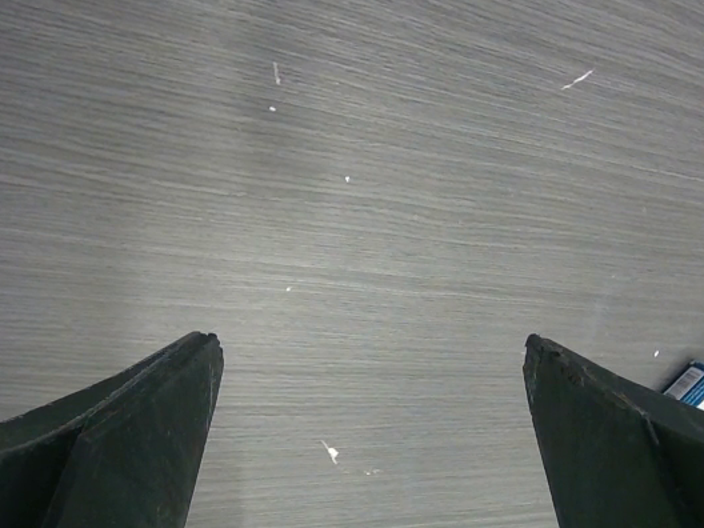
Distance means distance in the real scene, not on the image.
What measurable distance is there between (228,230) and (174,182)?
0.04 meters

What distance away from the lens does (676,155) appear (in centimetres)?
35.9

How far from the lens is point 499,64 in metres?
0.30

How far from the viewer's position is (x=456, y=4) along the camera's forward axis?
287mm

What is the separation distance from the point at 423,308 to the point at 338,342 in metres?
0.06

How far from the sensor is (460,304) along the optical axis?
0.35 meters

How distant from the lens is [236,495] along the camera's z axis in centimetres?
34.8

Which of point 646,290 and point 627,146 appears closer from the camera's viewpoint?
point 627,146

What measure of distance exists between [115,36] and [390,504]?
347mm

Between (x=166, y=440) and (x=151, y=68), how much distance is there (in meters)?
0.21

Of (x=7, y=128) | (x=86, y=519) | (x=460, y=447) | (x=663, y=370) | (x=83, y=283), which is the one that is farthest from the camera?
(x=663, y=370)

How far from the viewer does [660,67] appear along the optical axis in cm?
33.3

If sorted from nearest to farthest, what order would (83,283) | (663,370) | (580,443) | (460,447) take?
(580,443), (83,283), (460,447), (663,370)

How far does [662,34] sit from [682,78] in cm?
3.5

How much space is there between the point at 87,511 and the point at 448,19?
0.29 m

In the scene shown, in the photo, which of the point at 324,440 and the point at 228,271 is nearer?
the point at 228,271

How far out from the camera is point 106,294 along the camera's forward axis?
28.6cm

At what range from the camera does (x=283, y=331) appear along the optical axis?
1.051 ft

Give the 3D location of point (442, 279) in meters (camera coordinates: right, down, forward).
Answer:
(0.059, 0.010, 0.339)

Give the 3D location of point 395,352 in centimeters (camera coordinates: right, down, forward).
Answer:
(2.9, 5.9, 34.6)

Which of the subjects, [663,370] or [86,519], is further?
[663,370]

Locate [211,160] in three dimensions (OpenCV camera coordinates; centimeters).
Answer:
(-7.3, -5.4, 27.9)

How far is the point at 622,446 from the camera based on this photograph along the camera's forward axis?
3.40 inches
